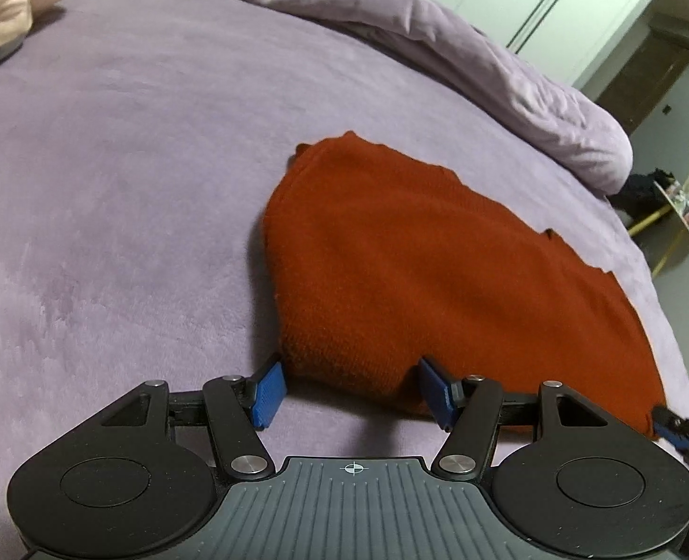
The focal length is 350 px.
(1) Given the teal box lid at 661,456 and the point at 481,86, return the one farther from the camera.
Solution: Not in frame.
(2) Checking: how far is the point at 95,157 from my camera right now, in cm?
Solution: 18.3
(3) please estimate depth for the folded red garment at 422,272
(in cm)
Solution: 20.5
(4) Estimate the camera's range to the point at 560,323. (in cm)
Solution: 23.2
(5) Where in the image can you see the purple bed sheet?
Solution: 116,201
